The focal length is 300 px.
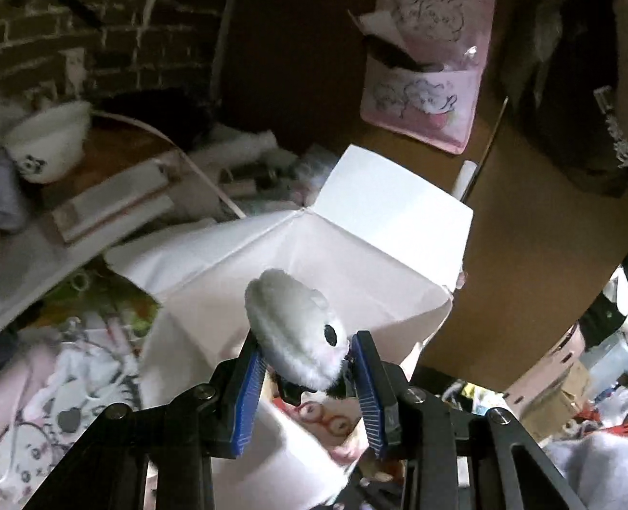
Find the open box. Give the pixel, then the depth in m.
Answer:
(353, 242), 0.250 m

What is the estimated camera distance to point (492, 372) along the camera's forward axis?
2.017ft

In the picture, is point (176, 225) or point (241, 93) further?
point (241, 93)

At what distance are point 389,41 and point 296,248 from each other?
296 millimetres

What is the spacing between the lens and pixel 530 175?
386 mm

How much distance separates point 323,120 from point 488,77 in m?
0.311

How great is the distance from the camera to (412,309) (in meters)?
0.251

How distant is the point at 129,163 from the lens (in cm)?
25.8

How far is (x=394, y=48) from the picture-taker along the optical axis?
31.3 centimetres

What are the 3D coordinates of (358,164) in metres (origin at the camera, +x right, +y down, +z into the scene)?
(0.039, -0.079, 0.247)

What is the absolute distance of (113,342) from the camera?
0.824ft

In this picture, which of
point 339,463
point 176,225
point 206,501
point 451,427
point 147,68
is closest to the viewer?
point 206,501

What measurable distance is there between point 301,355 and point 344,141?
492 mm

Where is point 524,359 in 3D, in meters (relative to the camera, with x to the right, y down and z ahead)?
(0.516, 0.250, 0.556)

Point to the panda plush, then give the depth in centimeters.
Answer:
(290, 324), 10.5 centimeters

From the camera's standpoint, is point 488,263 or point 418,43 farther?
point 488,263

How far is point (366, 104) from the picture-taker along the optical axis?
45.5 cm

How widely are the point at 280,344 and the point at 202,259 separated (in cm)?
11.0

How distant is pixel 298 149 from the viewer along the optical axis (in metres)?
0.579
